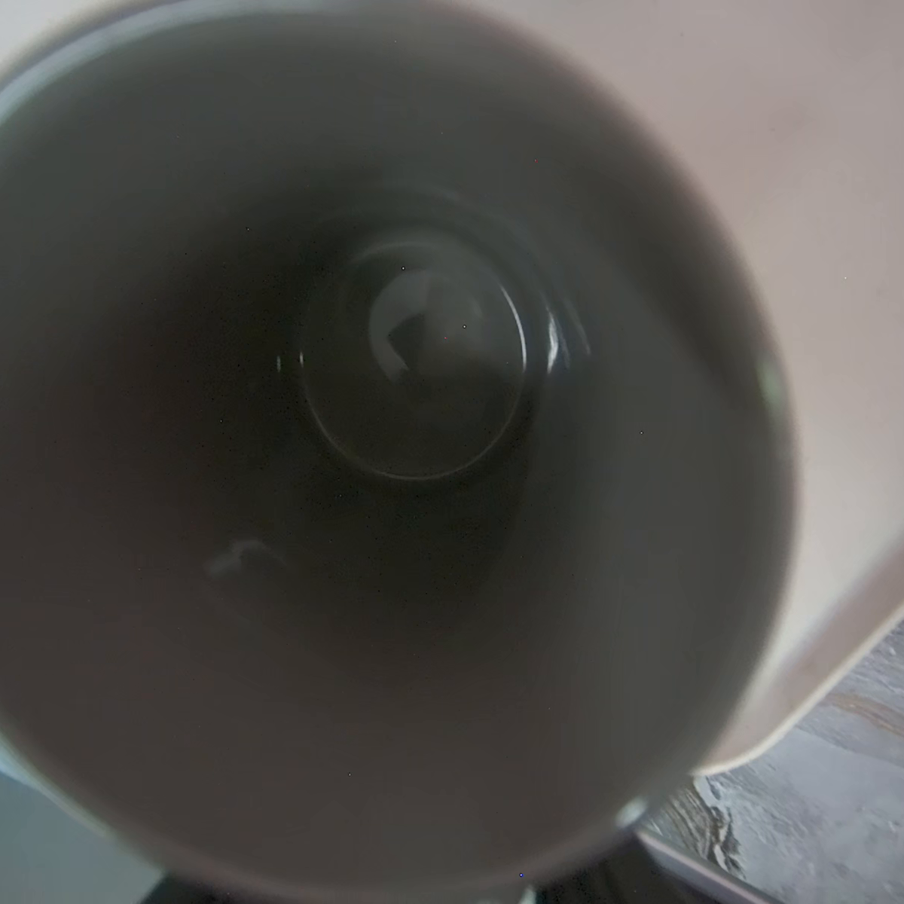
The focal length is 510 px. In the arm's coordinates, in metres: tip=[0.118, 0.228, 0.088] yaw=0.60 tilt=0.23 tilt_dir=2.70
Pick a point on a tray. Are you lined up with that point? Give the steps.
Tray: at (901, 145)
Spot straight below the gripper: (432, 537)
Gap right in the picture ≈ 0.115 m
Gap up in the picture ≈ 0.104 m
Picture right, in the arm's axes = (cos(yaw), sin(yaw)) = (cos(0.60), sin(0.60)) = (0.825, 0.565)
Picture up, in the arm's axes = (-sin(yaw), cos(yaw)) = (-0.565, 0.825)
Move = gap right * picture right + gap up * picture up = 0.115 * (0.825, 0.565) + 0.104 * (-0.565, 0.825) = (0.036, 0.151) m
Target = tip + move = (0.118, 0.228) + (0.036, 0.151) = (0.154, 0.379) m
Distance to move = sqrt(0.036^2 + 0.151^2) = 0.155 m
Lined up (within 0.02 m)? 0.155 >= 0.02, so no
